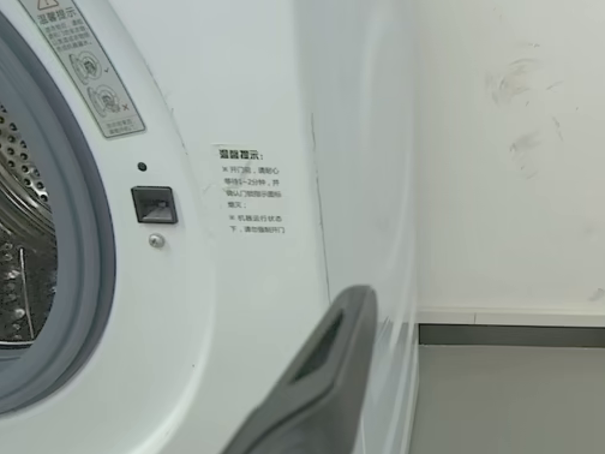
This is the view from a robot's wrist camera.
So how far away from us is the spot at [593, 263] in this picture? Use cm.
93.3 cm
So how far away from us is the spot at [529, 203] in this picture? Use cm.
93.4 cm
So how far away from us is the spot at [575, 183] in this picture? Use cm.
89.7 cm
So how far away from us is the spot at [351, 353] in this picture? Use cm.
10.0 cm
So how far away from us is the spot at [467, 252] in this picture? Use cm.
100.1 cm
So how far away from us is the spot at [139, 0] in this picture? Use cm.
32.6 cm
